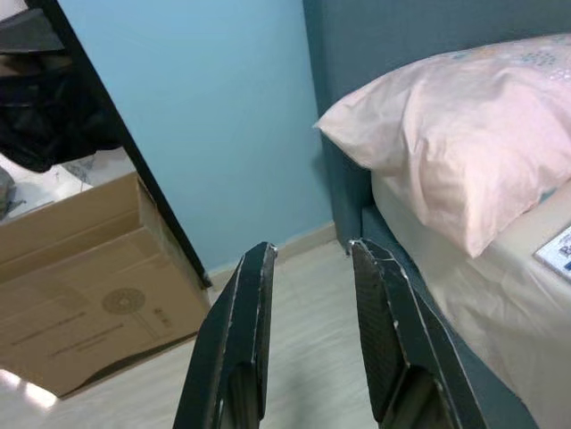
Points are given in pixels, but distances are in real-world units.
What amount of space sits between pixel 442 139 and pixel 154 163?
1.859 ft

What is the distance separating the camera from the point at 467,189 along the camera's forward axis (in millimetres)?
478

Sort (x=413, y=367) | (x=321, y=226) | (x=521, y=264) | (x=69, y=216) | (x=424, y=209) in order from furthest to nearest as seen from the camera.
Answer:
(x=321, y=226) > (x=69, y=216) > (x=424, y=209) > (x=521, y=264) > (x=413, y=367)

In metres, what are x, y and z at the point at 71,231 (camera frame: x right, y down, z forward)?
(-0.496, 0.043, 0.830)

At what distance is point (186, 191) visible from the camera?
2.752 ft

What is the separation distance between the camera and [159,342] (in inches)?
35.26

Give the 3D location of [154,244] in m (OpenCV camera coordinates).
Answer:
(-0.266, 0.062, 0.724)

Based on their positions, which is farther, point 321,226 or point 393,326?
point 321,226

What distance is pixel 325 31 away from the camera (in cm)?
65.0

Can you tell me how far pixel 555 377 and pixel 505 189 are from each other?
0.240 meters

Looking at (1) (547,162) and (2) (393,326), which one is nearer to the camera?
(2) (393,326)

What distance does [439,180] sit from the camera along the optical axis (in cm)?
51.5

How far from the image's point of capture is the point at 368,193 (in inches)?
34.43

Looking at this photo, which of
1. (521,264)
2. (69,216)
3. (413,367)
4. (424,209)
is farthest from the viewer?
(69,216)

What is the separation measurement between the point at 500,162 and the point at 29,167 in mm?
1077

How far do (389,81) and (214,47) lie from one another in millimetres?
331

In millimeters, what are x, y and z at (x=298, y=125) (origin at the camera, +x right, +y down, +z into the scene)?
(22, -200, 839)

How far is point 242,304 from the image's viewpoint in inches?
3.02

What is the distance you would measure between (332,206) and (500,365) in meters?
0.563

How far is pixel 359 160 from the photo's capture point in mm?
678

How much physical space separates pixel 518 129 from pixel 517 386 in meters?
0.366

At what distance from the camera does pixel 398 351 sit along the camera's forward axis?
0.069m
